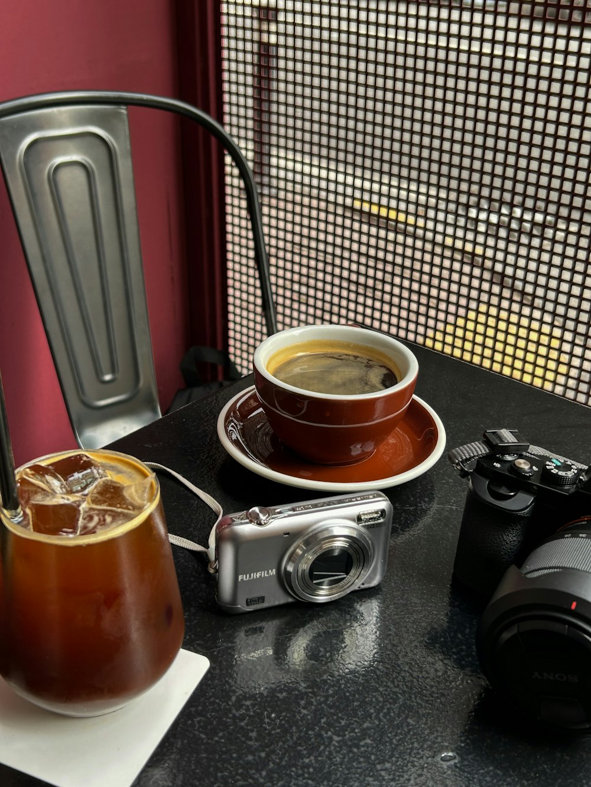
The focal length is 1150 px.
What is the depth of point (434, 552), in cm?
65.7
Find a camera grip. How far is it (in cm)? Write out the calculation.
Position in the image: (489, 544)
Endpoints: (472, 590), (500, 509)
Size in the image = √((500 - 472)² + (590 - 509)²) = 86 px
Physical size ≈ 4.5 cm
Distance from the camera = focal length · physical size / size in the image = 1150 · 4.5 / 86 = 60.2 cm
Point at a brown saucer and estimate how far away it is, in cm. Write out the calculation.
Position in the image: (348, 477)
Endpoints: (222, 443), (439, 456)
Size in the image = √((439 - 222)² + (456 - 443)²) = 217 px
Physical size ≈ 13.5 cm
Distance from the camera = focal length · physical size / size in the image = 1150 · 13.5 / 217 = 71.5 cm
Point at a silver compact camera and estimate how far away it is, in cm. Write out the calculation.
Position in the image: (302, 552)
Endpoints: (218, 572), (390, 528)
Size in the image = √((390 - 218)² + (572 - 528)²) = 178 px
Physical size ≈ 9.2 cm
Distance from the camera = focal length · physical size / size in the image = 1150 · 9.2 / 178 = 59.4 cm
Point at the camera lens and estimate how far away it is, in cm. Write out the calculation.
Position in the image: (328, 562)
Endpoints: (288, 588), (367, 538)
Size in the image = √((367 - 288)² + (588 - 538)²) = 93 px
Physical size ≈ 5.0 cm
Distance from the camera = focal length · physical size / size in the image = 1150 · 5.0 / 93 = 61.8 cm
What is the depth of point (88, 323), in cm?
95.6
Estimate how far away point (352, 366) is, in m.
0.722
